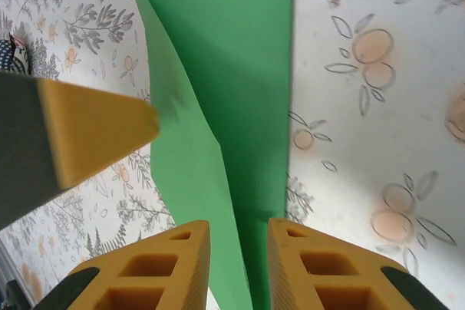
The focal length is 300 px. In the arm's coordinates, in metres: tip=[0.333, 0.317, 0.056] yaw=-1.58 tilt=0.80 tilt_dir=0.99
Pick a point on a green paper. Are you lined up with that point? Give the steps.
Green paper: pixel (226, 24)
Spot straight below the gripper: (303, 203)
Gap right in the image ≈ -0.035 m
Gap up in the image ≈ 0.078 m
Image right, in the arm's axes = (cos(yaw), sin(yaw)) = (cos(-1.58), sin(-1.58)) = (-0.009, -1.000)
Image up, in the arm's axes = (-sin(yaw), cos(yaw)) = (1.000, -0.009)
Move = gap right × image right + gap up × image up = -0.035 × (-0.009, -1.000) + 0.078 × (1.000, -0.009) = (0.078, 0.034) m
Target = tip + move = (0.333, 0.317) + (0.078, 0.034) = (0.411, 0.351) m
Length of the move = √(0.078² + 0.034²) = 0.085 m
Lined up (within 0.02 m)? 0.085 ≥ 0.02, so no
